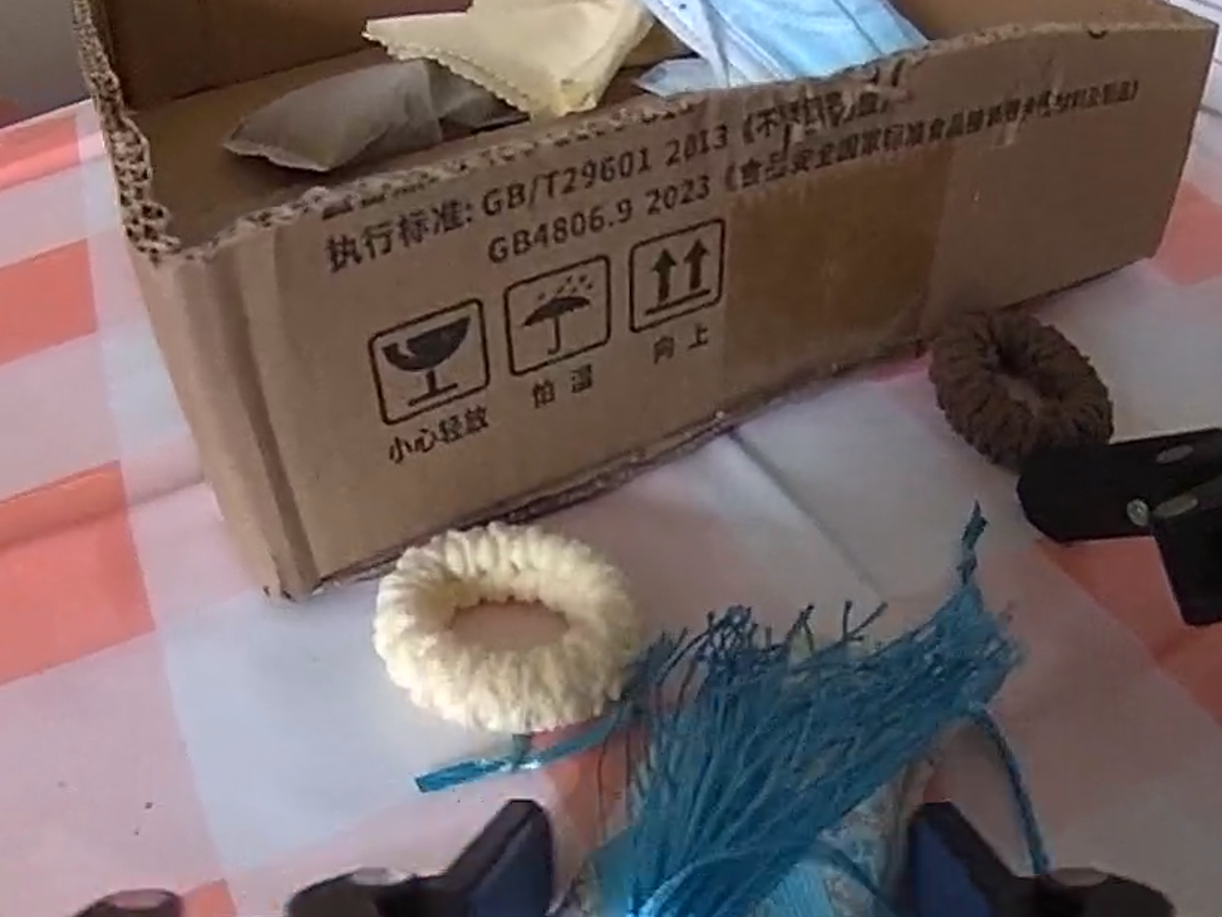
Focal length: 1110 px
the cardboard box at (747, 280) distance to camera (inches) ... 8
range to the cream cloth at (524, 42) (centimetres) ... 31
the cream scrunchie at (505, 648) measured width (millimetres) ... 45
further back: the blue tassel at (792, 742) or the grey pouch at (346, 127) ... grey pouch
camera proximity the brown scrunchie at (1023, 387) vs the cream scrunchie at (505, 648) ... cream scrunchie
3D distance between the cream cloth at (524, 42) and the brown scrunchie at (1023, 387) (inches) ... 7
